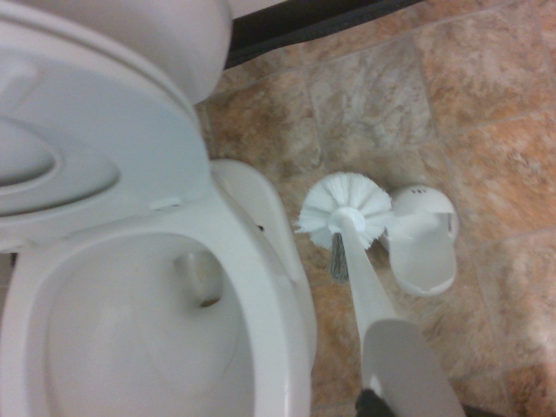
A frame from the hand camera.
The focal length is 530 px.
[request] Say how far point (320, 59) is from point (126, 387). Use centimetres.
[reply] Around 62.1cm.
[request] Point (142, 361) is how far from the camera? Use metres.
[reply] Around 0.724m.
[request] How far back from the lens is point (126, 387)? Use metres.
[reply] Around 0.695m.
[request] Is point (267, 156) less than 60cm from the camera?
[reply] No.
